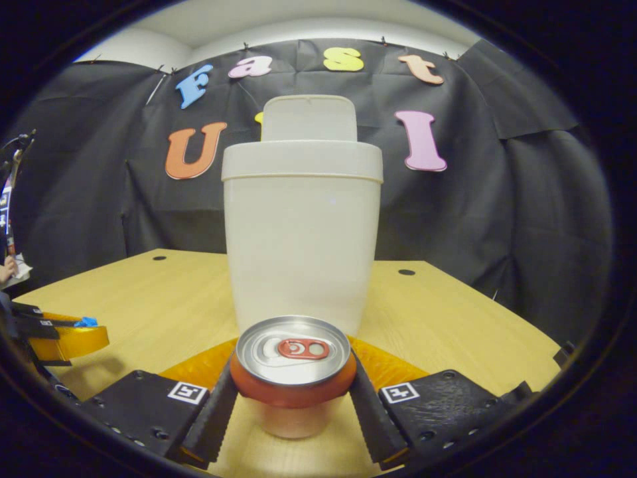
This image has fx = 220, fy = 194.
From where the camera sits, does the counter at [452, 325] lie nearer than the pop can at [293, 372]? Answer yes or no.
no

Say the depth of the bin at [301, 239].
The depth is 23.2 cm.

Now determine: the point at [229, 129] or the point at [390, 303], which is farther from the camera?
Farther: the point at [229, 129]

